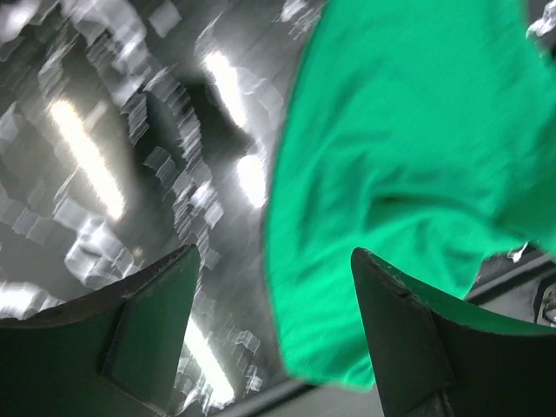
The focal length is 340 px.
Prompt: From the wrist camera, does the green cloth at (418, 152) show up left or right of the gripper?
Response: right

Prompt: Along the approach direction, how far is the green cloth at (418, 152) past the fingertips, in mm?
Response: 111 millimeters

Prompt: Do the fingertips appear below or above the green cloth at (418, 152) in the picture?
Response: below

